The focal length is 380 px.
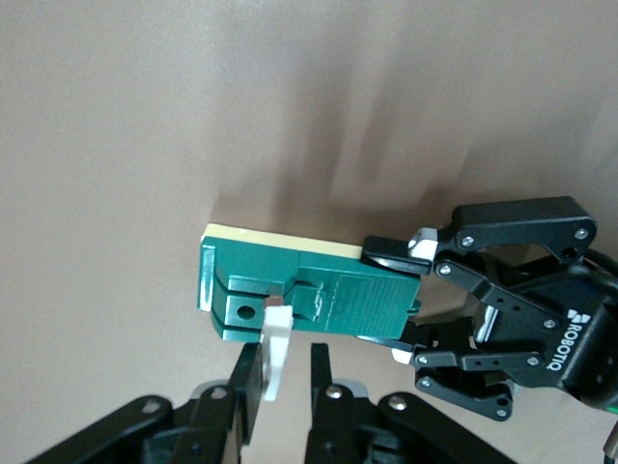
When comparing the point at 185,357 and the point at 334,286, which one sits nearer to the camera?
the point at 334,286

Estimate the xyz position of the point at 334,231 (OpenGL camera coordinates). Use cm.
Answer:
(1.3, 0.1, -21.5)

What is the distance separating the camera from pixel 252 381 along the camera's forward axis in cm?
13.7

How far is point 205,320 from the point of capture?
244 mm

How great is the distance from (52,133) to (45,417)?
0.748 feet

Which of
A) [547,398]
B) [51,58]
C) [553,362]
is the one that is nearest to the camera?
[51,58]

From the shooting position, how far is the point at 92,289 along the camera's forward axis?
232mm

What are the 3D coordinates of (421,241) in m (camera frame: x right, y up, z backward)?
(0.056, -0.004, -0.190)

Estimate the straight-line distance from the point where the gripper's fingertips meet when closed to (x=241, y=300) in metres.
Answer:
0.04

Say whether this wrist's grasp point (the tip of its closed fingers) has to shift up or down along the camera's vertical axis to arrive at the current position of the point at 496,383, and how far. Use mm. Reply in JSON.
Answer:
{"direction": "down", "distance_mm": 29}

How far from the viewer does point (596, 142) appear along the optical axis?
194 mm

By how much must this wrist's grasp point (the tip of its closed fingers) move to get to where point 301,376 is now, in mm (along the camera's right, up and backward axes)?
(4, -43, -105)

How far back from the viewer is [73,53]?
0.564ft

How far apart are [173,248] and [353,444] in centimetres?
16.5

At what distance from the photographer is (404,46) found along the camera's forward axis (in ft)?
0.56

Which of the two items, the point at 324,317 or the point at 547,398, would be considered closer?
the point at 324,317

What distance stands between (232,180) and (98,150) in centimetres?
7.0

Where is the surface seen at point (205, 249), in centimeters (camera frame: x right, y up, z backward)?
(-5.4, -0.8, -19.1)

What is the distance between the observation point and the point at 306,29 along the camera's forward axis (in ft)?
0.55

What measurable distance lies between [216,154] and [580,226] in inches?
6.89

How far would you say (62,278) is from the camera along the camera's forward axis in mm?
228

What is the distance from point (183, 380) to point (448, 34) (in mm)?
270

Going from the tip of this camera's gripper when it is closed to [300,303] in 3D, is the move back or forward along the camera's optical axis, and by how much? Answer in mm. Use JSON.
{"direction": "forward", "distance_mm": 36}

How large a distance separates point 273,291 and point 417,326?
0.383 ft

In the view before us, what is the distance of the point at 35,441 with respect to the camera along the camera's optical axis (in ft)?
0.98

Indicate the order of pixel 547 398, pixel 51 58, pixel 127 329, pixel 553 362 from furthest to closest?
pixel 547 398 → pixel 127 329 → pixel 553 362 → pixel 51 58
